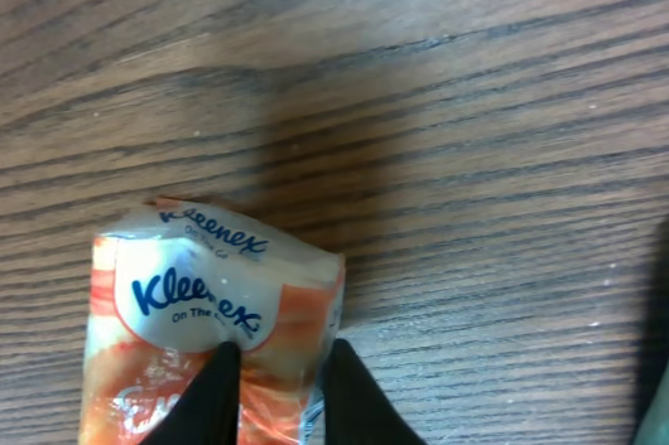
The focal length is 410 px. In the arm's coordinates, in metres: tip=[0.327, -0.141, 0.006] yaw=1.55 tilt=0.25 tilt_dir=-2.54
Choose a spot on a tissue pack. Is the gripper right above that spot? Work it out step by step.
Tissue pack: pixel (208, 300)
Spot straight below the gripper: (272, 364)
Gap right in the picture ≈ -0.012 m
Gap up in the picture ≈ 0.018 m
Picture right, in the arm's axes = (cos(yaw), sin(yaw)) = (cos(1.55), sin(1.55)) = (0.021, 1.000)
Picture up, in the arm's axes = (-sin(yaw), cos(yaw)) = (-1.000, 0.021)
Move = gap right · picture right + gap up · picture up = -0.012 · (0.021, 1.000) + 0.018 · (-1.000, 0.021) = (-0.018, -0.012) m
Goal = tip + move = (0.327, -0.141) + (-0.018, -0.012) = (0.309, -0.153) m
Distance to move = √((-0.018)² + (-0.012)²) = 0.022 m
Lined up (within 0.02 m)? 0.022 ≥ 0.02, so no
